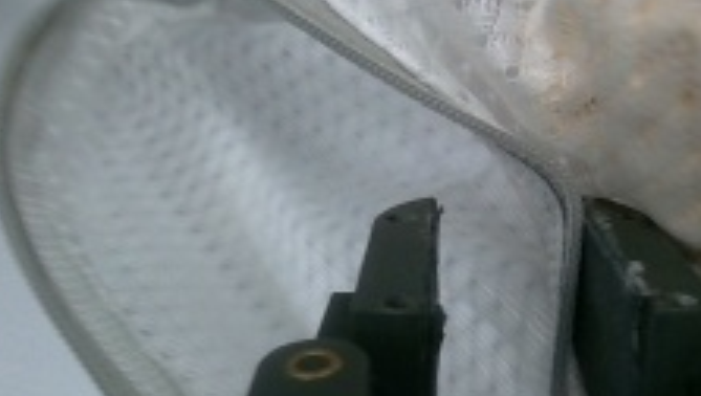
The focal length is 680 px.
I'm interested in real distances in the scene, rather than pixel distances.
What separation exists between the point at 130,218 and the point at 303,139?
53 millimetres

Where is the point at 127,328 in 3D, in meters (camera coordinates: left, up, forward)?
(0.053, -0.032, 0.175)

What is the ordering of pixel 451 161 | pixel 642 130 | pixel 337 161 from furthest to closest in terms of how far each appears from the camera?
1. pixel 337 161
2. pixel 451 161
3. pixel 642 130

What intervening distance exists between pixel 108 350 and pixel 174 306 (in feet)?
0.059

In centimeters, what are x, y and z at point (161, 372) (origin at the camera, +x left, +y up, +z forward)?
(4.3, -4.1, 16.8)

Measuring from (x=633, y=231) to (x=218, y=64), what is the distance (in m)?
0.120

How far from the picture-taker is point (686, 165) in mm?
89

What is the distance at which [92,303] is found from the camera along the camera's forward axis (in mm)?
180

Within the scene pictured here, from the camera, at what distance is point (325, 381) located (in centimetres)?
6.9

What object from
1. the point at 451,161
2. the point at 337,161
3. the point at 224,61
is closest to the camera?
the point at 451,161

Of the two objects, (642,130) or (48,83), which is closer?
(642,130)

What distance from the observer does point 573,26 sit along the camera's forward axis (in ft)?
0.339

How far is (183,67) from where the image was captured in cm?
18.6

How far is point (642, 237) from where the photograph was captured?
0.088 m

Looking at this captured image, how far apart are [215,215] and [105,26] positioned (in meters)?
0.060

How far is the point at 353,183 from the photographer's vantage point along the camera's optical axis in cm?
15.4

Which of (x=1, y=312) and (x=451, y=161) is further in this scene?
(x=1, y=312)

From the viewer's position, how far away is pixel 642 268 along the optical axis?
80 mm

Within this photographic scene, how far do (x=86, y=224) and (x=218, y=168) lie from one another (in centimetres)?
3.9

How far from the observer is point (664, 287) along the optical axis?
75 mm

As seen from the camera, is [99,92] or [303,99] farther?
[99,92]

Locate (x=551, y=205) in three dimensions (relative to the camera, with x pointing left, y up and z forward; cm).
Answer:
(-3.3, -0.1, 10.8)

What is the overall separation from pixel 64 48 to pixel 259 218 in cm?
7.4
